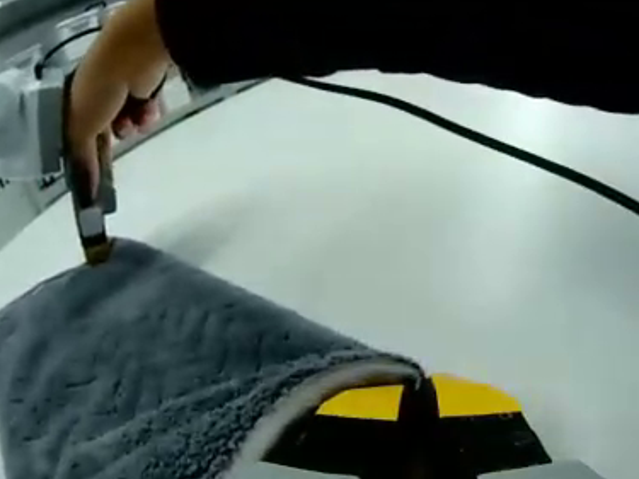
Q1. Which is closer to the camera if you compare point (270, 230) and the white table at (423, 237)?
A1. the white table at (423, 237)

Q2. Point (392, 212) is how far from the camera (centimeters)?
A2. 23.7 centimeters

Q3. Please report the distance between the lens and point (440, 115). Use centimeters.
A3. 38.6 centimeters

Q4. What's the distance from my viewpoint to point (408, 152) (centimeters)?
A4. 31.6 centimeters

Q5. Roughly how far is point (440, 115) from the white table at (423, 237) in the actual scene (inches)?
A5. 9.7 inches

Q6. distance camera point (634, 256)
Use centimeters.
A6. 13.0 centimeters

